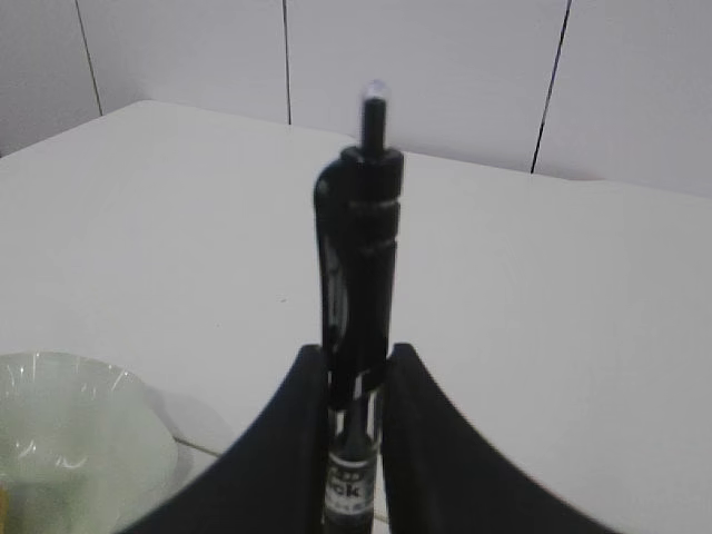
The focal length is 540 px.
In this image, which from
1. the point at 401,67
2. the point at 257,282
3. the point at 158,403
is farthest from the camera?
the point at 401,67

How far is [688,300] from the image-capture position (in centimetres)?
53.1

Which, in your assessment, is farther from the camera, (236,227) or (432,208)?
(432,208)

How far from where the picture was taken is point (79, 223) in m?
0.629

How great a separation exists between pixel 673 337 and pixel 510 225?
21.8 centimetres

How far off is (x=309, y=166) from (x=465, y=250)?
0.918 feet

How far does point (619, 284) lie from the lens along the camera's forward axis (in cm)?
55.3

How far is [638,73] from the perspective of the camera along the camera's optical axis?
0.671 m

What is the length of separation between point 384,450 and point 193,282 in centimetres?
46.1

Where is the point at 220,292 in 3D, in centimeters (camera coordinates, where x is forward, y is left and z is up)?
(52.8, 13.2, -4.5)

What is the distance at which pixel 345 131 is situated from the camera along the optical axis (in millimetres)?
869

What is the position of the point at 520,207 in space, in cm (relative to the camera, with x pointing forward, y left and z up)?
(68.8, -20.4, 4.8)

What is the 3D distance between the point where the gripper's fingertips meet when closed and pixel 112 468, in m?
0.296

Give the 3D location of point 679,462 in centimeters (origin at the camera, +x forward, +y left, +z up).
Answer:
(37.8, -22.1, -14.9)

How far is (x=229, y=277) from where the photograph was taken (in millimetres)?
549

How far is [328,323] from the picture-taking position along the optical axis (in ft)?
0.348

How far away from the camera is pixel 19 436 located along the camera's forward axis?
365mm

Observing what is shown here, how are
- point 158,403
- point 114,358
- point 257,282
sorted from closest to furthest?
point 158,403
point 114,358
point 257,282

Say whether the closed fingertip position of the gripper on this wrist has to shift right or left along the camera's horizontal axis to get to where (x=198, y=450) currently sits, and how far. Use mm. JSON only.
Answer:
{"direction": "left", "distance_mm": 109}

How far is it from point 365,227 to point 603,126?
0.717 metres

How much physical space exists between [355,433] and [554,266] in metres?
0.511

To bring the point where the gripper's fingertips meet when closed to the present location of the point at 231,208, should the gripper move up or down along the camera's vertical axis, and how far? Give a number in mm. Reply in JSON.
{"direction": "up", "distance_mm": 71}

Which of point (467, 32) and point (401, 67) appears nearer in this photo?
point (467, 32)

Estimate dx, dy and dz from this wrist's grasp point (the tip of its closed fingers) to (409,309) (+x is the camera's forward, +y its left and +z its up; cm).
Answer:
(39.2, -5.0, -3.5)

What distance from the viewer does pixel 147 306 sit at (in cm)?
50.8

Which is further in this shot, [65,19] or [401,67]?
[65,19]

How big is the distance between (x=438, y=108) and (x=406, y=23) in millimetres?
123
